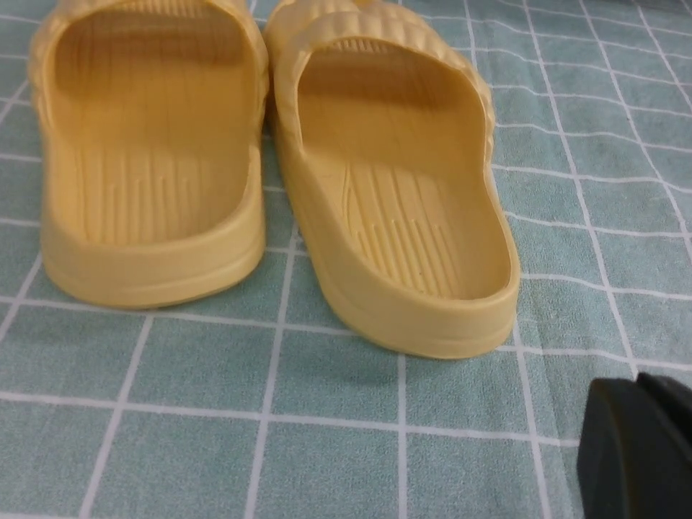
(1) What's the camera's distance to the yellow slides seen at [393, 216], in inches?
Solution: around 10.9 in
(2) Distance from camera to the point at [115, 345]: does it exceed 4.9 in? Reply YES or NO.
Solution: YES
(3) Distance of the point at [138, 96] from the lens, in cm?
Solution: around 31.4 cm
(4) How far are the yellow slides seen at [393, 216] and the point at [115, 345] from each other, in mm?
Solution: around 120 mm
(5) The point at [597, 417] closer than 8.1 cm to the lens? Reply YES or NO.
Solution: NO
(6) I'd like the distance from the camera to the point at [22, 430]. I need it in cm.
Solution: around 20.8 cm
